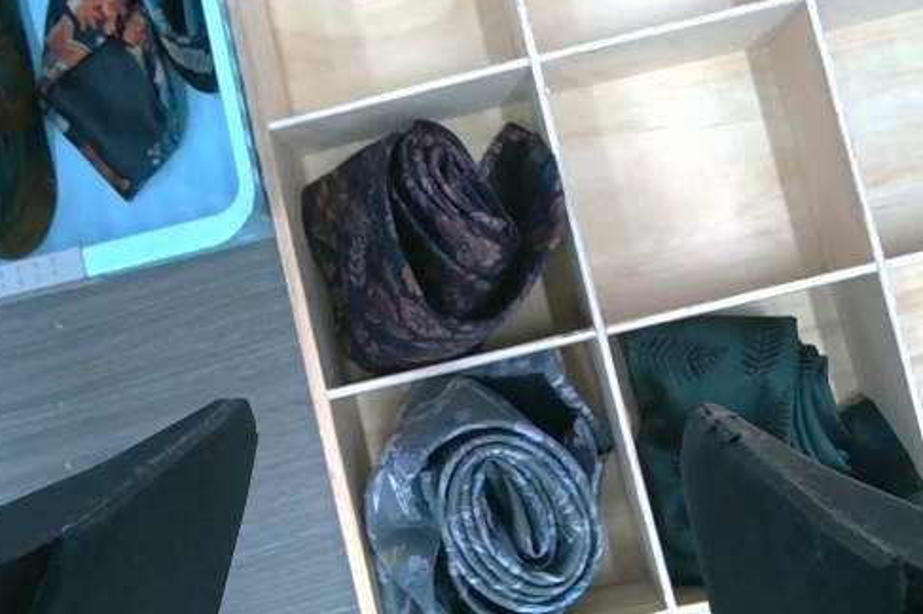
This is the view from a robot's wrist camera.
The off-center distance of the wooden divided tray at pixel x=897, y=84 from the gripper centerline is 18.4 centimeters to the right.
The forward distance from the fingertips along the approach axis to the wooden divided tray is 22.0 centimeters.
